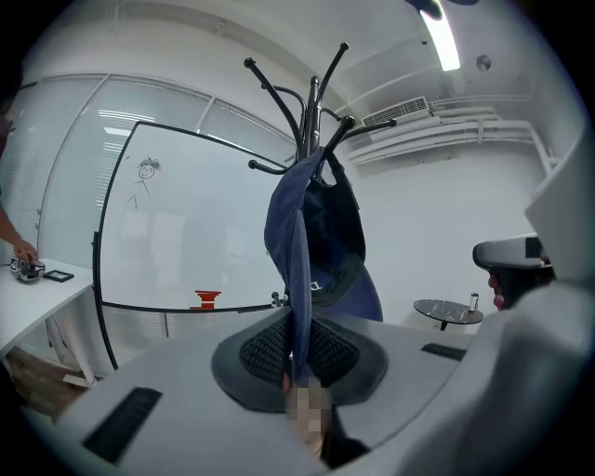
| camera proximity pixel (175, 273) vs pixel (381, 252) | pixel (175, 273) |
| camera proximity pixel (332, 330) vs pixel (351, 152) | pixel (332, 330) |
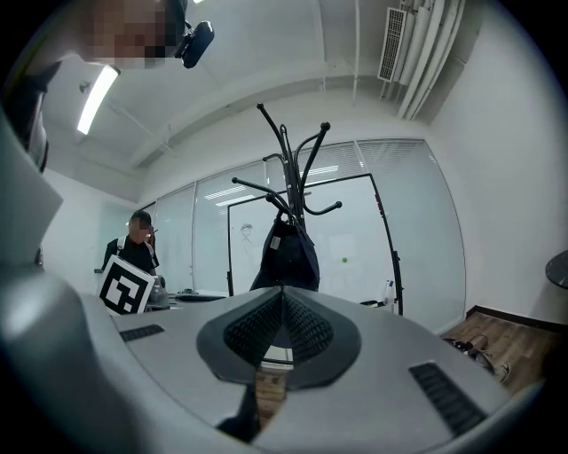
| camera proximity pixel (186, 152) vs pixel (211, 246) | pixel (211, 246) |
| camera proximity pixel (263, 144) vs pixel (360, 156) | pixel (360, 156) |
